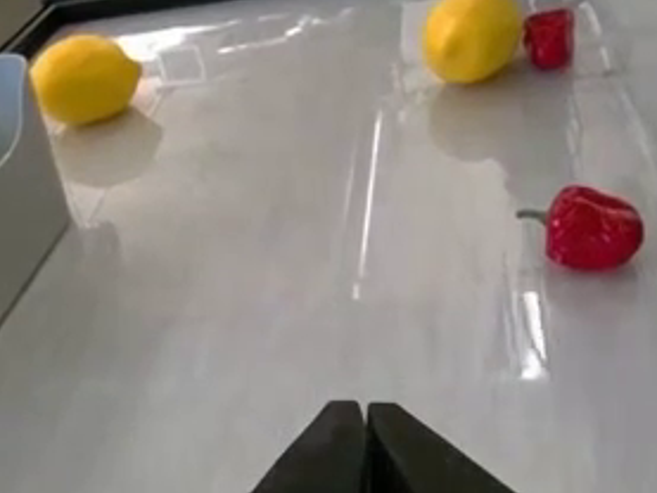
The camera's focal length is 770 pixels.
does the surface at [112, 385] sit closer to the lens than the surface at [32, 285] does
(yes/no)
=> yes
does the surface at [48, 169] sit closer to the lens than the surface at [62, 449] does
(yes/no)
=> no
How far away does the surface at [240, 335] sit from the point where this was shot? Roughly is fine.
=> about 12 inches
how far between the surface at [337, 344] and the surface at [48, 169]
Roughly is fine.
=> about 7 inches
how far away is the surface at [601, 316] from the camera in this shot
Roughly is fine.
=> about 11 inches
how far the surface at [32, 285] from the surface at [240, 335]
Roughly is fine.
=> about 5 inches
